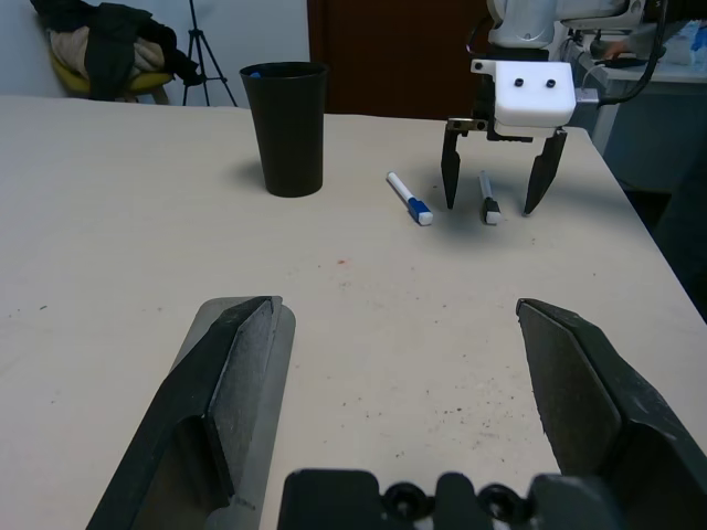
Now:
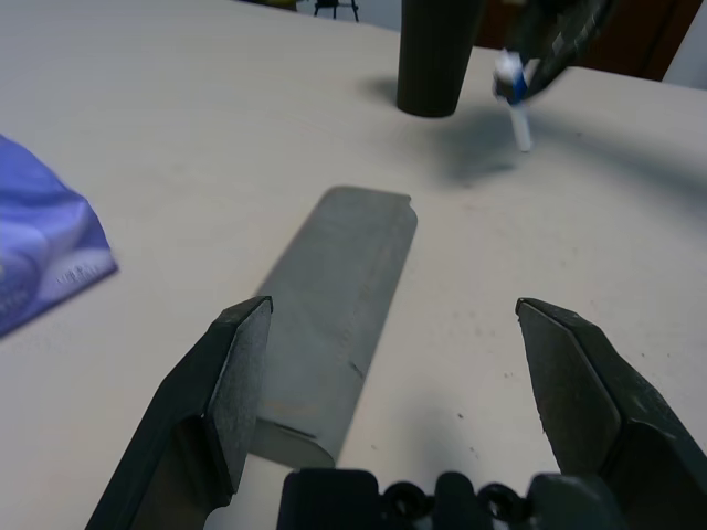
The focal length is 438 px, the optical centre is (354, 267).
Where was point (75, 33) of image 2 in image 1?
out of view
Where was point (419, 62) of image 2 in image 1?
[277, 149]
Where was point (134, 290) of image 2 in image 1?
[2, 467]
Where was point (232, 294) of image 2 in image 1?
[118, 439]
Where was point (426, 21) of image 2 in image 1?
[274, 113]
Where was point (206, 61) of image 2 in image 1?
[66, 176]
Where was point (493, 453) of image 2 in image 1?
out of view
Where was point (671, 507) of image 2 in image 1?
on the gripper
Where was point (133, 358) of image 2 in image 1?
out of view
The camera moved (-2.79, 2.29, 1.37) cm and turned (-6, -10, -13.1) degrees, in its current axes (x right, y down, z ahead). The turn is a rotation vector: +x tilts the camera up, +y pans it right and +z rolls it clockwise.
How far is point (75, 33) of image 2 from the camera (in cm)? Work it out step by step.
Match in image 1: out of view, so can't triangulate
Depth ≈ 56.5 cm
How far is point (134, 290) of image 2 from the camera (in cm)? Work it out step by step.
Match in image 1: (2, 467)
Lens distortion: small
Corrected for the turn = (2, 467) rotated by (6, 10, 13.1) degrees = (96, 331)
Parallax in y = 331 − 290 = 41 px
Pixels from centre = 331 − 267 = 64 px
Depth = (focal length × move down − pixels from centre × move ahead) / parallax = (438 × 2.29 − 64 × 1.37) / 41 = (1003.02 − 87.68) / 41 = 915.34 / 41 = 22.3 cm
